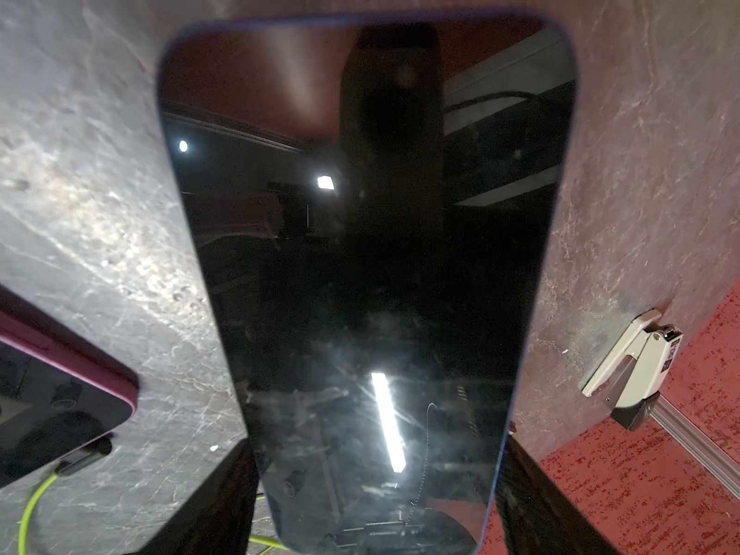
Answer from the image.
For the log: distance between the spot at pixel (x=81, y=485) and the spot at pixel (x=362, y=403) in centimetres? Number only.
15.9
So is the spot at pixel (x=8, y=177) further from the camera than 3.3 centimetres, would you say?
yes
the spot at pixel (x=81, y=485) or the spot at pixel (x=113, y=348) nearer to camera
spot at pixel (x=113, y=348)
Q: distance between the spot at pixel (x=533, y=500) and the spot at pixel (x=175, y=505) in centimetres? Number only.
20.9
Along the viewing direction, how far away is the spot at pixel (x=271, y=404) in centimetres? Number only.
8.3
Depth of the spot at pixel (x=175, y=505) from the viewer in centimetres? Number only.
18.8
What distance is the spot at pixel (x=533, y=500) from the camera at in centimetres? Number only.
7.1
